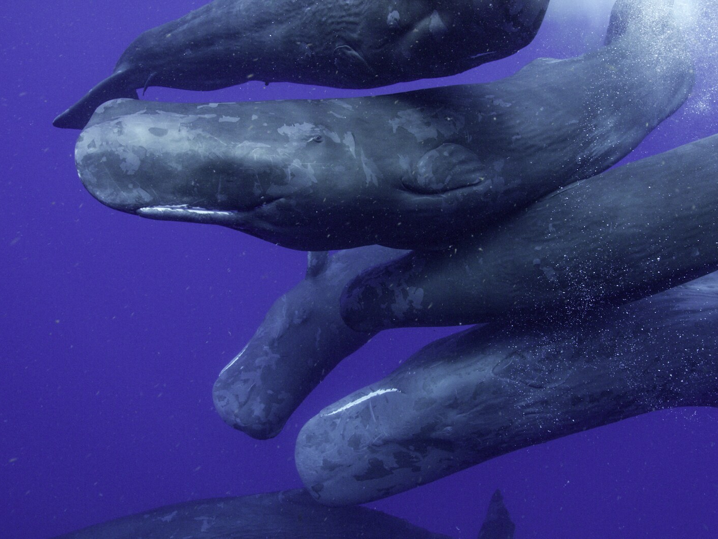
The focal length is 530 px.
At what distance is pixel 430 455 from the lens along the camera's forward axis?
13.6 ft

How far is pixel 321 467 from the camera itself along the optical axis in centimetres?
454

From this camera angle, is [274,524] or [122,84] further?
[274,524]

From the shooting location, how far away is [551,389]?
3.82 meters

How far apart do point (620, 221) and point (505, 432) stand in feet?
6.03

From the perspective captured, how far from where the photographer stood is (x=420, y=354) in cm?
458

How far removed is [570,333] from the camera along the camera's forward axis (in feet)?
12.6

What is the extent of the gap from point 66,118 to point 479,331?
4575 mm

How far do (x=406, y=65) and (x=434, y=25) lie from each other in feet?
1.02

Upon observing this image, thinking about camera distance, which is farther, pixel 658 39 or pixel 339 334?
pixel 339 334

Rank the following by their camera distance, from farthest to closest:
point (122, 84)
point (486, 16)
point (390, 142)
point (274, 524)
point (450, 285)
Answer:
point (274, 524) > point (122, 84) > point (450, 285) > point (390, 142) > point (486, 16)

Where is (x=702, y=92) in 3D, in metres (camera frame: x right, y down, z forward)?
(6.67, -3.43, 9.65)

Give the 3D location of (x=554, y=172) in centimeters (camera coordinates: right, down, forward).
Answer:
(127, -62, 330)

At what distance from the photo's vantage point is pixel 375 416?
4.32 m

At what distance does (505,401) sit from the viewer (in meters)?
3.86

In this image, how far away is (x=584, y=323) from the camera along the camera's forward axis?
3.83m

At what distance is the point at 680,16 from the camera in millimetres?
4785

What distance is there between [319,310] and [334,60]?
133 inches

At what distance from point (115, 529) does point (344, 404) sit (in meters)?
4.34

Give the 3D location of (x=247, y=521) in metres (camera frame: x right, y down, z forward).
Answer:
(-1.33, 3.04, 6.46)

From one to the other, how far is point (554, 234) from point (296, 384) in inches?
133

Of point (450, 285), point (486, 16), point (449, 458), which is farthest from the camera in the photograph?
point (449, 458)

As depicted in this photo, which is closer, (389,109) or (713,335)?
(389,109)
